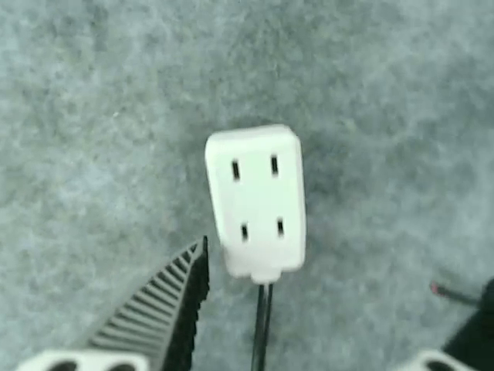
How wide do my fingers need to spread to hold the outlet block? About 27 millimetres
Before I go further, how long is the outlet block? About 49 millimetres
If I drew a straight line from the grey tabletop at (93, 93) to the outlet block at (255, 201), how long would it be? About 58 millimetres
